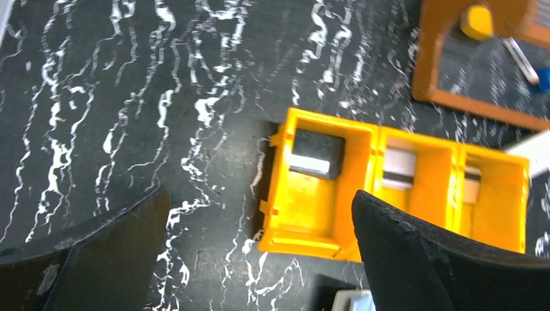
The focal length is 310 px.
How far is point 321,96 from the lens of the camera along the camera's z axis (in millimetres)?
460

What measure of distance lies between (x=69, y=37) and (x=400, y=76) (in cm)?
47.5

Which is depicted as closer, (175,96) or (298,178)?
(175,96)

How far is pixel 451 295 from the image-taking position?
72 mm

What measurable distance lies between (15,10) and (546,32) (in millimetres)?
627

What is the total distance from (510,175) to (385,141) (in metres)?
0.202

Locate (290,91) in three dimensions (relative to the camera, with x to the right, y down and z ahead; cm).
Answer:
(2.2, -9.3, 44.9)

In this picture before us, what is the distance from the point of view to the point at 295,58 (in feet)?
1.489

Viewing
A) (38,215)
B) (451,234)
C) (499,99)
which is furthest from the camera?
(499,99)

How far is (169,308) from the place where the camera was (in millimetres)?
391

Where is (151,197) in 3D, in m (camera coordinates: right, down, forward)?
(-0.052, 0.018, 0.127)

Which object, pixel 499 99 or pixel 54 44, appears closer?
pixel 54 44

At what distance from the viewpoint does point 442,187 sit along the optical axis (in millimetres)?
423

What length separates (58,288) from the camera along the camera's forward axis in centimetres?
6.8

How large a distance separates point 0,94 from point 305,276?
455 mm

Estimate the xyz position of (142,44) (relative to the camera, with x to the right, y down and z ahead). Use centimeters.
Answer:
(-17.6, -14.7, 40.1)

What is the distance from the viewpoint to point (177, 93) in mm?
409

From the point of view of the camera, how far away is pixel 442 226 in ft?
1.351

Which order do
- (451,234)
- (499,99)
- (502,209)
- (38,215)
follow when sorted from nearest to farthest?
1. (451,234)
2. (38,215)
3. (502,209)
4. (499,99)

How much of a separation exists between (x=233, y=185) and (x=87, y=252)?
1.122ft

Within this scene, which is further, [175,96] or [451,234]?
[175,96]

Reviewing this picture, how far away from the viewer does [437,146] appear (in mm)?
414

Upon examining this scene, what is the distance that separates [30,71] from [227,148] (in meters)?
0.261
